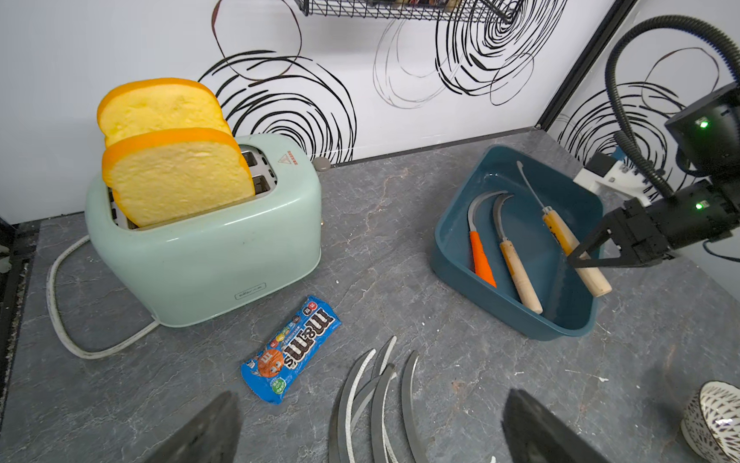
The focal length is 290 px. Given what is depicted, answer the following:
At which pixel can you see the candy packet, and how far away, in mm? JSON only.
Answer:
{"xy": [292, 350], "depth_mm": 359}

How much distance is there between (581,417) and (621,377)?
4.13 inches

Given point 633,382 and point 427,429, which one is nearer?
point 427,429

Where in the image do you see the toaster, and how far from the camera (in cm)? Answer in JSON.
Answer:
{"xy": [213, 246], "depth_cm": 28.3}

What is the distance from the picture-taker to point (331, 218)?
1.682 feet

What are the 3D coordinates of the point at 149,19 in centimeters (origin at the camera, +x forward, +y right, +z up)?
(36.1, -27.2, 24.5)

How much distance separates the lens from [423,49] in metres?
0.55

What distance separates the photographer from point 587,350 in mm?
441

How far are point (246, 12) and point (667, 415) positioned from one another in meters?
0.79

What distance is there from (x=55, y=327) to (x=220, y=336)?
0.606 ft

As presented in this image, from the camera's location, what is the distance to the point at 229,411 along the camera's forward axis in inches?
3.43

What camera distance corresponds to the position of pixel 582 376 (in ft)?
1.36

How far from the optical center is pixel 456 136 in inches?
29.28

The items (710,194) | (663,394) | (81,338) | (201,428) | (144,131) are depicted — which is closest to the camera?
(201,428)

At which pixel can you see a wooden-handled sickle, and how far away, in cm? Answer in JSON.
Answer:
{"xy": [563, 233], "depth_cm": 41.5}

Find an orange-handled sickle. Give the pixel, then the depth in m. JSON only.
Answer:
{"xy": [480, 257], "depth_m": 0.487}

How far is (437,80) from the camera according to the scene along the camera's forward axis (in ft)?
2.00

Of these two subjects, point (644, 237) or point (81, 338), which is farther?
point (81, 338)

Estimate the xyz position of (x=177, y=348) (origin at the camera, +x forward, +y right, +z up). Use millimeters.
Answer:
(353, -238, -136)

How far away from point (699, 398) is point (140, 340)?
70.7 cm

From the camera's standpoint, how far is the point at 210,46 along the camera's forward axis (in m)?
0.41
